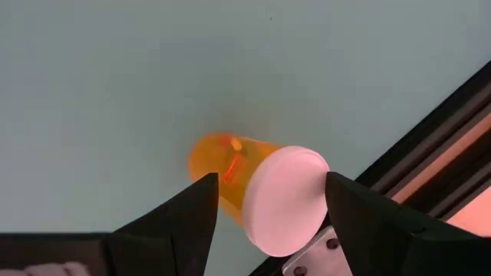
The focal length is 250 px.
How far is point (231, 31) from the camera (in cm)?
13.1
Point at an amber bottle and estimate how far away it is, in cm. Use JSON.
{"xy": [257, 188], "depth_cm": 9.4}
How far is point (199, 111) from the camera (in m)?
0.143
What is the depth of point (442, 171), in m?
0.172
